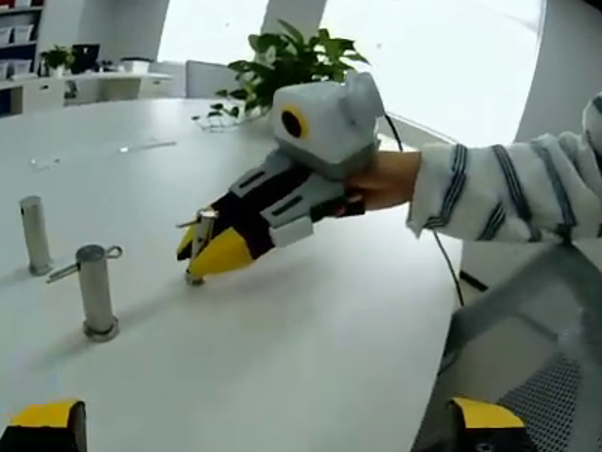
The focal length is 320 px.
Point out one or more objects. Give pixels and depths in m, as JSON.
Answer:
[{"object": "cotter pin", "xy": [81, 266], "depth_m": 0.146}, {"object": "plant", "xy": [290, 57], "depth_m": 0.864}]

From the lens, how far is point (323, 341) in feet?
0.792

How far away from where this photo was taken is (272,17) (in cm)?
261.9

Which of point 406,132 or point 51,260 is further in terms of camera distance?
point 406,132

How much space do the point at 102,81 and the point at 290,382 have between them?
4122mm

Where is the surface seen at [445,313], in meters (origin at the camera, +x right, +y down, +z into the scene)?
(0.170, 0.095, 0.331)

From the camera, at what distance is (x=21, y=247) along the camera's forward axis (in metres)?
0.216

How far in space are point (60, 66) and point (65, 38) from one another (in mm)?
2373

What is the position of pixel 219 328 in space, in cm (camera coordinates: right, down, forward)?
(-6.0, 7.6, 22.1)

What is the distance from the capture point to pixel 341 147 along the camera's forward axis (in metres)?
0.228

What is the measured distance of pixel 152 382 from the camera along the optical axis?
0.161 m

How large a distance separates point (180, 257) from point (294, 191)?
0.349 feet

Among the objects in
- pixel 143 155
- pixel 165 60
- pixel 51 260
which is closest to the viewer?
pixel 51 260

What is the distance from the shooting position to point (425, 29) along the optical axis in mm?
2028

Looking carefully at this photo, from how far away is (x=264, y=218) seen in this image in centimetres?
23.8

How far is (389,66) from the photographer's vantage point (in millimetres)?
2276

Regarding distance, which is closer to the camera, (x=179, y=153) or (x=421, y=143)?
(x=179, y=153)

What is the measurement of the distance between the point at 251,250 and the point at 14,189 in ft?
1.178
